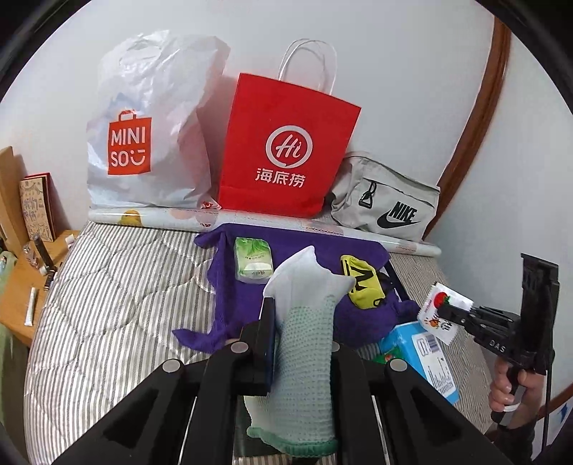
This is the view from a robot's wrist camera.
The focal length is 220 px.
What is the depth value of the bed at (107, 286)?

Approximately 24.4 cm

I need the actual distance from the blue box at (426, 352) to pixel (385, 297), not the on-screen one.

Approximately 14.5 cm

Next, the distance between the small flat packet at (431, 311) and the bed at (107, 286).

Approximately 44.3 cm

